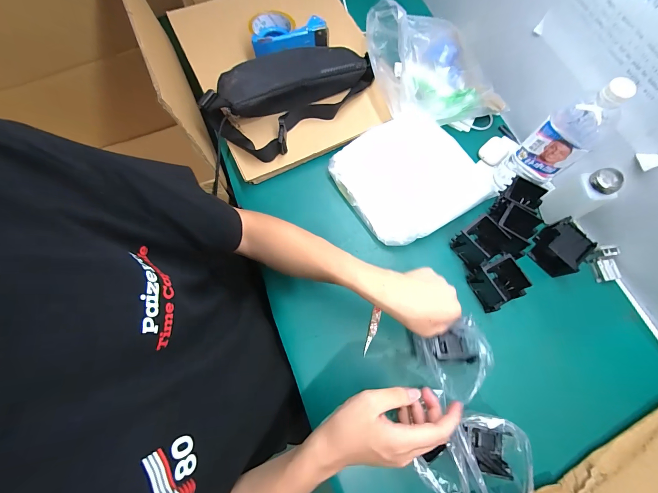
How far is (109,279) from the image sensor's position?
23.3cm

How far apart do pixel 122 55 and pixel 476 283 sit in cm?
89.0

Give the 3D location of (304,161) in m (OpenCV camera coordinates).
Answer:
(-0.049, -0.169, 0.574)

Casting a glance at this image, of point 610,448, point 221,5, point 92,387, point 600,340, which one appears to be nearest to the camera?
point 92,387

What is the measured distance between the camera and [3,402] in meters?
0.161

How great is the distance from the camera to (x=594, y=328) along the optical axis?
49.9 centimetres

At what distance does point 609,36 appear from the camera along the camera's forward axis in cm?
41.4

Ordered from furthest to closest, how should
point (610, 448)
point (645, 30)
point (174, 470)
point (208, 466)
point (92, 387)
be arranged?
1. point (610, 448)
2. point (645, 30)
3. point (208, 466)
4. point (174, 470)
5. point (92, 387)

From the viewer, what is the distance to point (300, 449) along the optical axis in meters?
0.322

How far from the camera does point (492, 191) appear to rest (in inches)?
21.96

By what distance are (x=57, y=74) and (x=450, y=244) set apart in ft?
3.211

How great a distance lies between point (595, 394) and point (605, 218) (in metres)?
0.289

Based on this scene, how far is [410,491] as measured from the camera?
43.7 cm

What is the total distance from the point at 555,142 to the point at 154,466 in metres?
0.612

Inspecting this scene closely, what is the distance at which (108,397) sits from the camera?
206 millimetres

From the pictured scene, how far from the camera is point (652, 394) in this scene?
0.455m

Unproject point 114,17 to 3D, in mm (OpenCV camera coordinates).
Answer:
(-431, -461, 584)

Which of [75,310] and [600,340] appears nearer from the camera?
[75,310]

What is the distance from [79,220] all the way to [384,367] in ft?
1.437

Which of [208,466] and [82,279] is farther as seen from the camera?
[208,466]

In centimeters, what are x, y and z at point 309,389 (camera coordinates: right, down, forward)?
(-3.1, 23.0, 46.5)

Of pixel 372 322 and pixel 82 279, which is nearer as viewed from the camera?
pixel 82 279

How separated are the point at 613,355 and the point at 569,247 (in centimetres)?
19.3
